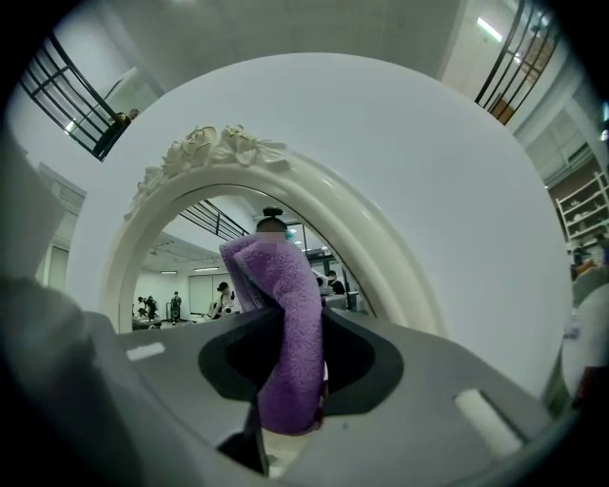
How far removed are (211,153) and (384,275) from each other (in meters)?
0.233

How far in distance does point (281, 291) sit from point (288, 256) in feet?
0.091

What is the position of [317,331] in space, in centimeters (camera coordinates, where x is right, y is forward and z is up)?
(1.0, 9.2, -6.6)

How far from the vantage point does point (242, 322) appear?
6.9 centimetres

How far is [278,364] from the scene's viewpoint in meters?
0.083

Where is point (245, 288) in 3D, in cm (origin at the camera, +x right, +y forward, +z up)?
(-5.0, 11.5, -4.3)

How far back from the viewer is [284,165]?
0.134m

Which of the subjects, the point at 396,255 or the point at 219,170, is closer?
the point at 396,255

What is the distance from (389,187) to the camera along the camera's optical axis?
0.132 metres

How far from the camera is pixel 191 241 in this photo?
2.632 meters

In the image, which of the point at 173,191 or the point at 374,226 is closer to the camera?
the point at 374,226

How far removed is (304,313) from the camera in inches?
3.73

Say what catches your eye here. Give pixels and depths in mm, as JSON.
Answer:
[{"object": "cloth", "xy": [277, 277], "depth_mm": 107}]

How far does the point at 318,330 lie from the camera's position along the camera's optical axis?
0.303 feet

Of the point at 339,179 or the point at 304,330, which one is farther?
the point at 339,179

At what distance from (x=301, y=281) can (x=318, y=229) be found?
53mm

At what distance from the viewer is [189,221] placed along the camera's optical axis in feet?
8.575

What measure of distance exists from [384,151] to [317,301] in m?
0.186
